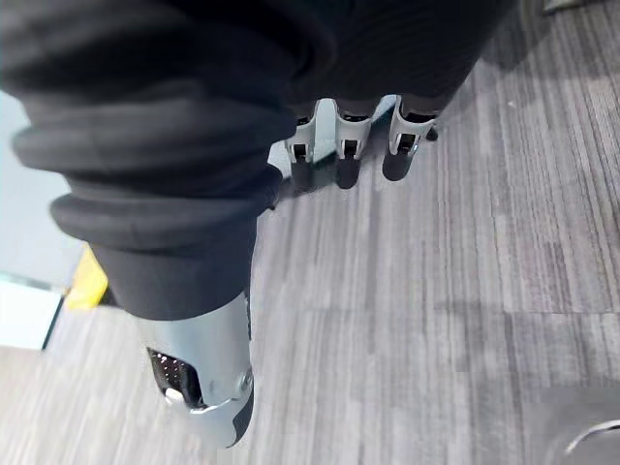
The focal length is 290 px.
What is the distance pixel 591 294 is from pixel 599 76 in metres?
0.453

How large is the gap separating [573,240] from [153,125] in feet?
2.244

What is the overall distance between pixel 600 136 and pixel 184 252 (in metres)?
0.782

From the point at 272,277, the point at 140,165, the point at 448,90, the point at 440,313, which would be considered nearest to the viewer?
the point at 140,165

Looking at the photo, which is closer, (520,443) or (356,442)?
(520,443)

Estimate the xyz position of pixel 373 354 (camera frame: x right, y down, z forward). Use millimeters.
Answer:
(163, 255, 667)

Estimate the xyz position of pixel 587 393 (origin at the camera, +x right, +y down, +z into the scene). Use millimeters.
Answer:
(430, 228, 429)

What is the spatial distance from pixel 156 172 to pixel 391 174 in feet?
0.497

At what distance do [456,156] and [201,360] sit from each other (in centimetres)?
79.9

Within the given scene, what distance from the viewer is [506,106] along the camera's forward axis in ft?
2.221

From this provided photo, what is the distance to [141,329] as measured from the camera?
63 millimetres

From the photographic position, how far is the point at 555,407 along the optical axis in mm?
446

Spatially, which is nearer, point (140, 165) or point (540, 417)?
point (140, 165)

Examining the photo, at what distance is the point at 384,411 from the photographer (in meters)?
0.606

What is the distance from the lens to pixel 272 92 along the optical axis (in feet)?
0.168

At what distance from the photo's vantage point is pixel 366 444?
1.981 ft

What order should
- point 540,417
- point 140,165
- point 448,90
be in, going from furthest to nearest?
point 540,417 > point 448,90 > point 140,165

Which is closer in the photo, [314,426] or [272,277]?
[314,426]

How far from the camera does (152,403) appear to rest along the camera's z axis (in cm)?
119.5

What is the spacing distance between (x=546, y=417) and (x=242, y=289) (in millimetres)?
611

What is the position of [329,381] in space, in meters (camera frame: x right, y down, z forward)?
(0.068, 0.338, 0.713)

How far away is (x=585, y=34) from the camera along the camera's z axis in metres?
0.611

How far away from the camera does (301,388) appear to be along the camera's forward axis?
758 millimetres
